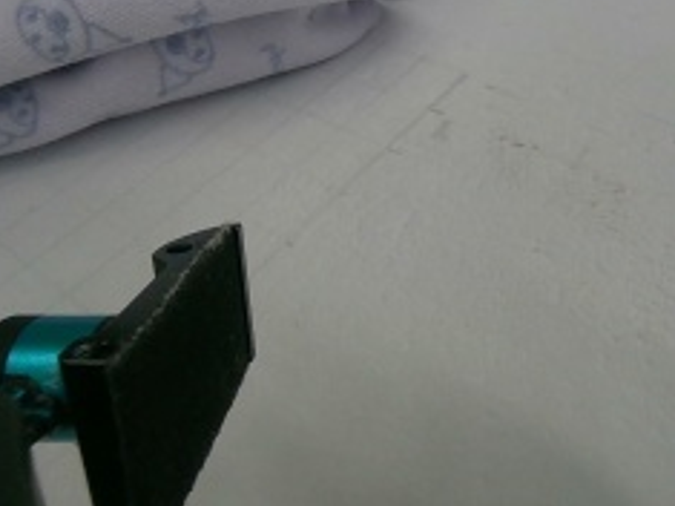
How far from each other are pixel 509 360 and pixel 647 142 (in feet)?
0.301

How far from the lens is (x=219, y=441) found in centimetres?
14.6

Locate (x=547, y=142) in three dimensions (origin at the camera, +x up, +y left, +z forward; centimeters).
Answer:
(3.5, -6.7, 19.2)

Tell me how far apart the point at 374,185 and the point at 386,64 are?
0.065 m

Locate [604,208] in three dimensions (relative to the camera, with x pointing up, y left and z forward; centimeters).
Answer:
(1.3, -7.7, 17.1)

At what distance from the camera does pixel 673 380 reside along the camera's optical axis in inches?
5.33

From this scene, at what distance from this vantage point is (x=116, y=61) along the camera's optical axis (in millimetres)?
213

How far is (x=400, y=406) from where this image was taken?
0.471 feet

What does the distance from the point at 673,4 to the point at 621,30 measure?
30 mm

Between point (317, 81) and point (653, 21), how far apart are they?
13.2 cm

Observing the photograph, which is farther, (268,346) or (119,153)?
(119,153)

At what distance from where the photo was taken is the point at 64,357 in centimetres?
6.9

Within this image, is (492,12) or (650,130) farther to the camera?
(492,12)

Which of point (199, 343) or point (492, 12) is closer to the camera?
point (199, 343)

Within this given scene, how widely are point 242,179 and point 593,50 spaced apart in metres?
0.136

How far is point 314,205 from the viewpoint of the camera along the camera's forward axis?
190mm

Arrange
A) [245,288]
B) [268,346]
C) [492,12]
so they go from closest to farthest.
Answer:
1. [245,288]
2. [268,346]
3. [492,12]

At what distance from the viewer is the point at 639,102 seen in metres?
0.197

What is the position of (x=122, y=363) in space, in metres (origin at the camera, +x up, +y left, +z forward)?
(-0.011, 0.022, 0.068)

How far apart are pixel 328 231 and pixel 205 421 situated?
0.327 ft

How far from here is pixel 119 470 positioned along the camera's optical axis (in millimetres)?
69

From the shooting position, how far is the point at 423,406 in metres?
0.143

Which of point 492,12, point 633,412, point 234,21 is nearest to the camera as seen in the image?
point 633,412
